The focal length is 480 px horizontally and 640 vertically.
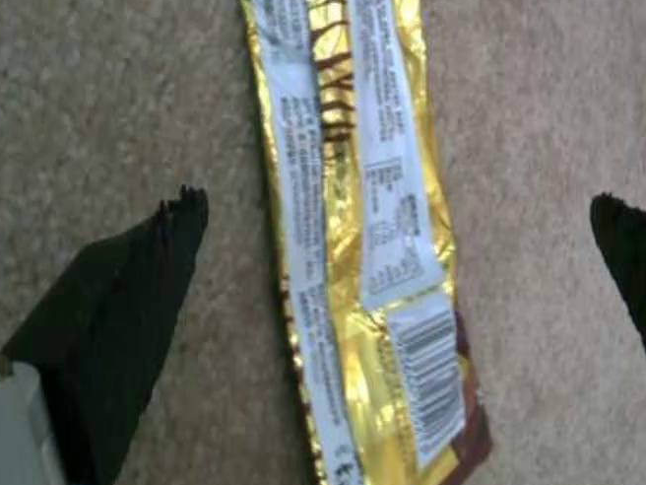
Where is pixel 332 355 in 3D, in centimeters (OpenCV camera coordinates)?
(0.3, 2.6, 15.0)

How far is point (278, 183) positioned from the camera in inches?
5.63

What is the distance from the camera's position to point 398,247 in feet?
0.546

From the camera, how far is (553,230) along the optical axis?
23.8cm

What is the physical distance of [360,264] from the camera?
157mm

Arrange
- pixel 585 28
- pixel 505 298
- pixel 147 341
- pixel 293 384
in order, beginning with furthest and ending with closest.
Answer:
1. pixel 585 28
2. pixel 505 298
3. pixel 293 384
4. pixel 147 341

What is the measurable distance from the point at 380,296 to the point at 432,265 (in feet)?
0.081

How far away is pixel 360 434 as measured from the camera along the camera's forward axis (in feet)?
0.501

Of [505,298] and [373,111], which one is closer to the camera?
[373,111]

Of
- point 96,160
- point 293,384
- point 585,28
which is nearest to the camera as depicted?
point 96,160

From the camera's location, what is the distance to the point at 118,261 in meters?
0.089

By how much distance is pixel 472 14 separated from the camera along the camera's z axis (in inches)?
8.04

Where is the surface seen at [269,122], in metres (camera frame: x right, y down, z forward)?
(-0.015, -0.026, 0.142)

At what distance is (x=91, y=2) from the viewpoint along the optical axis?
12.0cm

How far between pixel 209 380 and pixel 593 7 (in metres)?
0.273

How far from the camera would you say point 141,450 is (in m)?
0.124

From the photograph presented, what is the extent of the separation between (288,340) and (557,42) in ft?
0.651

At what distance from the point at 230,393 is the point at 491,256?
125 mm

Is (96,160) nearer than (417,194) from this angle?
Yes

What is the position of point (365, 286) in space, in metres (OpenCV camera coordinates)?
(0.014, 0.011, 0.158)

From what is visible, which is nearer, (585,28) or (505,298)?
(505,298)

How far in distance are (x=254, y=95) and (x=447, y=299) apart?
0.087m
